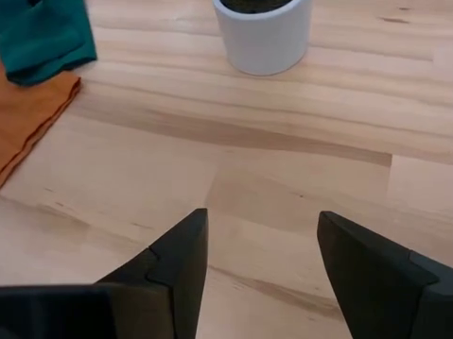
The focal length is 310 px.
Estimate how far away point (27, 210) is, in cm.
32.1
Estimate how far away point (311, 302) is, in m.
0.238
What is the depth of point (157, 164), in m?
0.315
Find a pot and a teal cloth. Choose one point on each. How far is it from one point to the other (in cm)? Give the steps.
Pot: pixel (263, 33), depth ~ 28.5 cm
Teal cloth: pixel (26, 37), depth ~ 41.7 cm
Difference across the image ~ 31.5 cm
Depth difference = 41.7 - 28.5 = 13.2 cm
Distance = sqrt(difference across the image**2 + depth difference**2) = sqrt(31.5**2 + 13.2**2) = 34.2 cm
